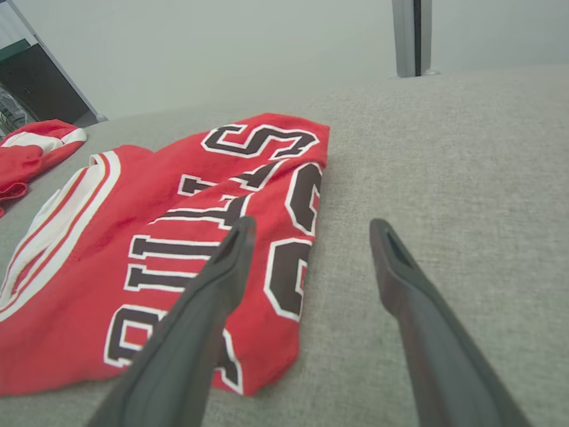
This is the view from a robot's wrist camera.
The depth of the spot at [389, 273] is 7.9 cm.
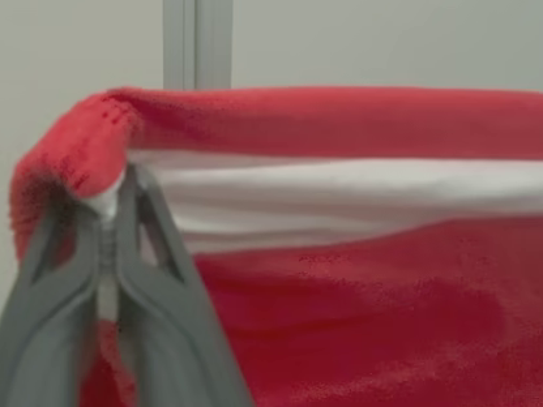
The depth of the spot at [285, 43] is 58.9 cm.
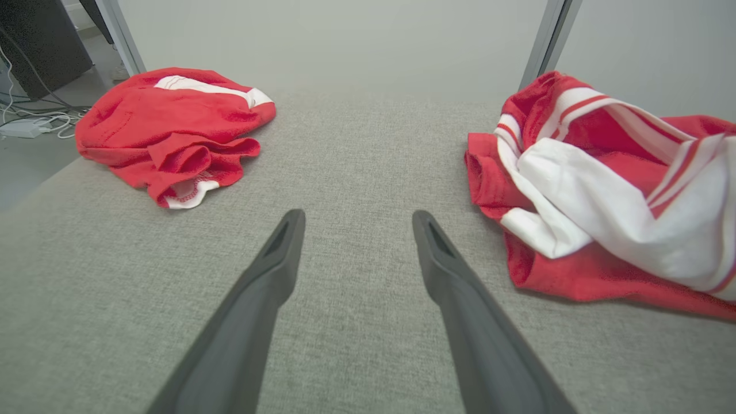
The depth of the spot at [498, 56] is 58.8 cm.
